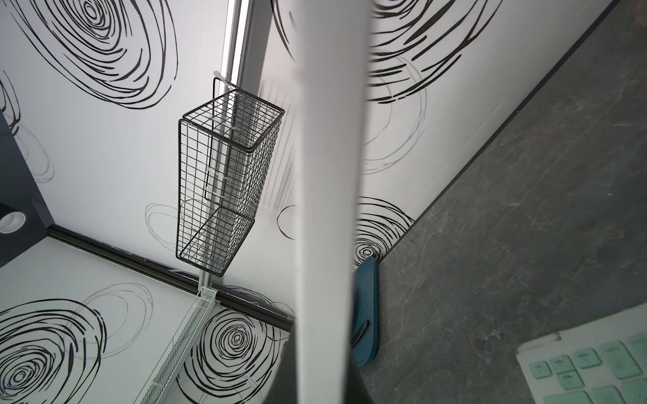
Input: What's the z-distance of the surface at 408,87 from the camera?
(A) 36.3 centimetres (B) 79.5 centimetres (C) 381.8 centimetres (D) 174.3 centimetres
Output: (A)
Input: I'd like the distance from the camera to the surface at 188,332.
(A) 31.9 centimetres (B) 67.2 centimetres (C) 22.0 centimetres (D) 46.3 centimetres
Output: (B)
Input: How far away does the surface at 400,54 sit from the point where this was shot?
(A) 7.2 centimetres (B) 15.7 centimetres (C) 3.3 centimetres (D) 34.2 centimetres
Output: (D)
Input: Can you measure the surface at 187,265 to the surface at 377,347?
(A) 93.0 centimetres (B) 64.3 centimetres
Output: (B)
